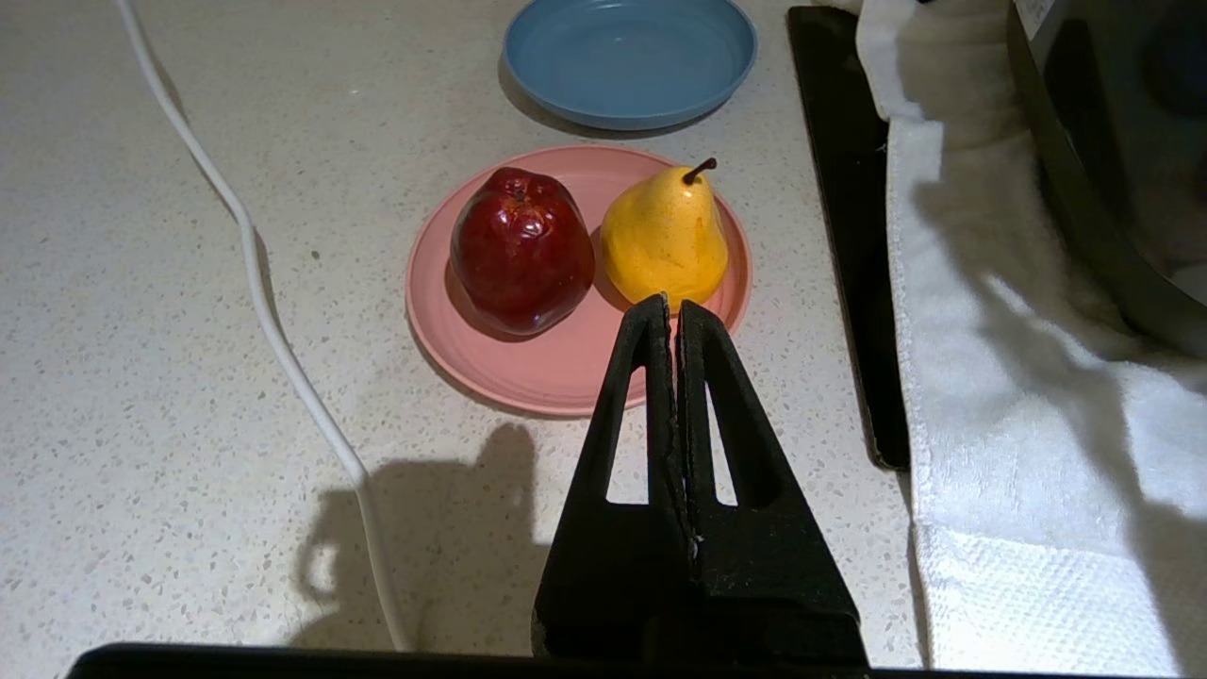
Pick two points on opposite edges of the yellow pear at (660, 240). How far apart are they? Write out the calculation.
Physical span ~ 6.3 cm
Opposite edges: (599, 250), (725, 230)
Span in pixels = sqrt((725 - 599)**2 + (250 - 230)**2) = 128 px
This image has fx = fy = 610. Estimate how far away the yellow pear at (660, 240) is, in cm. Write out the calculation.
Depth = focal length * physical span / span in pixels = 610 * 6.3 / 128 = 30.0 cm
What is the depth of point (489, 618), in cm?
24.7
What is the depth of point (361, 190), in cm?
37.8
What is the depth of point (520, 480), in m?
0.278
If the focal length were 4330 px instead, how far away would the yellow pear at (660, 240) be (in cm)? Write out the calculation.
Depth = focal length * physical span / span in pixels = 4330 * 6.3 / 128 = 213.1 cm
